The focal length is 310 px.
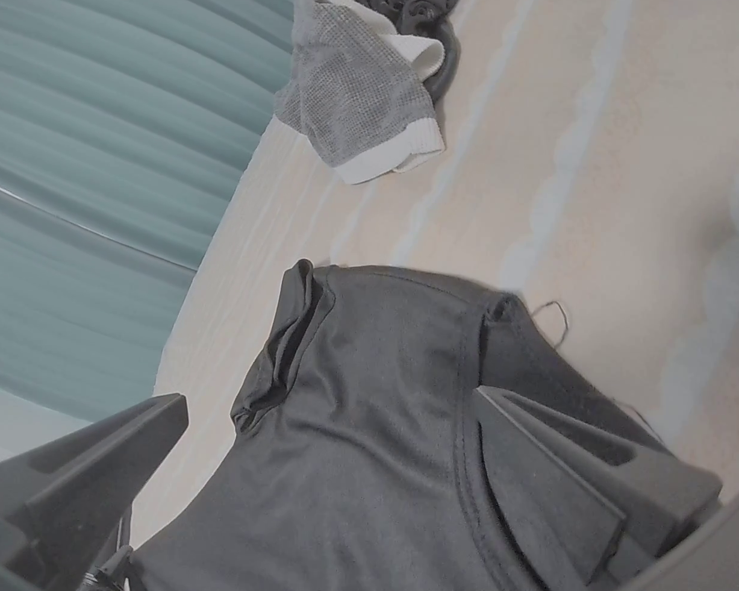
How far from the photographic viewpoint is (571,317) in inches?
4.30

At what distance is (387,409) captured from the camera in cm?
15.5

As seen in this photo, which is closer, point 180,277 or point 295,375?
point 295,375

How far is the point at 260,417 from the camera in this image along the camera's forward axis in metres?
0.252

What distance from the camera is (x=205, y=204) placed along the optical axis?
1348mm

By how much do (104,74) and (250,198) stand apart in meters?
1.106

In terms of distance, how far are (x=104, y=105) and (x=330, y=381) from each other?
1.574 m

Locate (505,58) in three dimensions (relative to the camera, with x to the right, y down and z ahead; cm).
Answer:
(9.5, -14.7, 16.1)

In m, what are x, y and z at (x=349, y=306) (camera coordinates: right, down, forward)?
(-0.014, 0.008, 0.216)

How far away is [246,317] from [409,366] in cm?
30.6

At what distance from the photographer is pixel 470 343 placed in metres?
0.130

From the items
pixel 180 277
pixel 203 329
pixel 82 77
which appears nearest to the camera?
pixel 203 329

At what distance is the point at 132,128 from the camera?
1007 mm

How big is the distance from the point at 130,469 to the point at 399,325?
135 mm

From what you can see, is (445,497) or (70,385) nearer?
(445,497)

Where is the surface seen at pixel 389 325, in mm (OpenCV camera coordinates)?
(12, 17, 177)

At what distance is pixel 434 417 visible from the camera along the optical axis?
13.9cm

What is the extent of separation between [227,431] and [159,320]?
5.360 ft

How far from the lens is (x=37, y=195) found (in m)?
0.931

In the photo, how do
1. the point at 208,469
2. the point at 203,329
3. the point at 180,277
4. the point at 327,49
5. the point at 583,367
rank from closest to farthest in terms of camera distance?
the point at 583,367
the point at 327,49
the point at 208,469
the point at 203,329
the point at 180,277

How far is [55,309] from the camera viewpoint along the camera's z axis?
1.261m

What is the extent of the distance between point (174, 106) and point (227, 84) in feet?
0.861

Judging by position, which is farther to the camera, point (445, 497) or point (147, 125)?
point (147, 125)
